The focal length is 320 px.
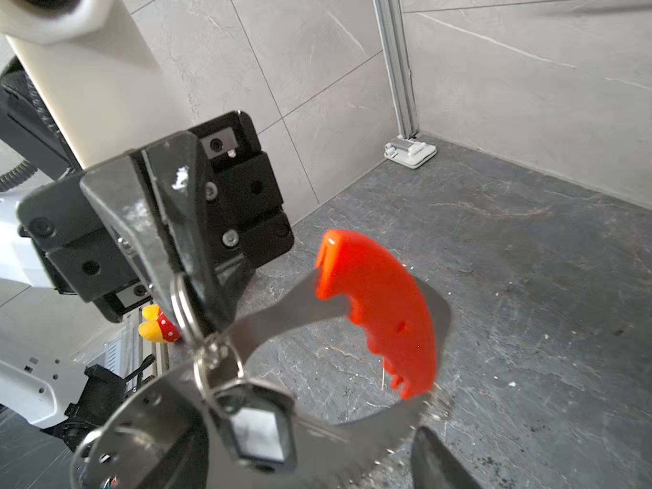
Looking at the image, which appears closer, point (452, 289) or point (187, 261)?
point (187, 261)

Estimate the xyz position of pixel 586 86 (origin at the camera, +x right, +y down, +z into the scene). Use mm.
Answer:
(350, -198, 461)

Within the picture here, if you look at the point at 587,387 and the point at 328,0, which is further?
the point at 328,0

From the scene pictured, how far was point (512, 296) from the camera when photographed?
0.429 m

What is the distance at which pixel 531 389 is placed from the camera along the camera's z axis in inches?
13.83

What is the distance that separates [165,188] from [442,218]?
52.9cm

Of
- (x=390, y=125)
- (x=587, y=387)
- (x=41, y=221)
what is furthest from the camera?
(x=390, y=125)

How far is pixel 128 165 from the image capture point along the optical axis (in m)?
0.115

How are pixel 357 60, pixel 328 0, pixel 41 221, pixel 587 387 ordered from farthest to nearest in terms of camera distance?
1. pixel 357 60
2. pixel 328 0
3. pixel 587 387
4. pixel 41 221

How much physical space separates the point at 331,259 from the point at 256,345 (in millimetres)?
30

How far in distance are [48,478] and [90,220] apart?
2.055ft

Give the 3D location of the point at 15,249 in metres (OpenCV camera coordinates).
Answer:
(-0.219, 0.004, 0.215)

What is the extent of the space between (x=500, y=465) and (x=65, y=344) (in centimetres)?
83.3

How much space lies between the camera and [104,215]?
0.353 ft

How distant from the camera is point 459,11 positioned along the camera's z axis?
572mm

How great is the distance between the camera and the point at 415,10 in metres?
0.652

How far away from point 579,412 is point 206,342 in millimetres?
394

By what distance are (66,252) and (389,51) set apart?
2.484 ft

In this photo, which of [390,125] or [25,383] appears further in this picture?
[390,125]

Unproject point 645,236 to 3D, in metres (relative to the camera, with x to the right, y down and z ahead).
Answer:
(0.395, -0.008, 0.422)

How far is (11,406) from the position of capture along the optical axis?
33.8 centimetres

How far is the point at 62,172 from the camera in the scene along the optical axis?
0.628 feet

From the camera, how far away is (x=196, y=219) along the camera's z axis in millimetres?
97
